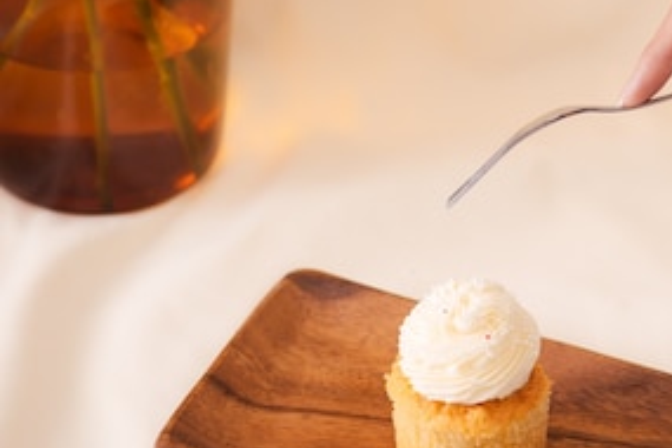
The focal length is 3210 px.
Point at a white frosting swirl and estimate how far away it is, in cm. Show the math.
Pixel: (468, 343)
Edge pixels: (399, 350), (538, 338)
Apparent span = sqrt((538 - 399)^2 + (350 - 338)^2) = 140 px
Physical span ≈ 4.7 cm
Depth = focal length * physical span / apparent span = 3210 * 4.7 / 140 = 107.8 cm
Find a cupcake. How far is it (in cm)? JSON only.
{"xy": [470, 392], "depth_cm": 106.8}
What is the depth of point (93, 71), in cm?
119.4
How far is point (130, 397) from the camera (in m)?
1.129
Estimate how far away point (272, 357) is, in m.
1.142
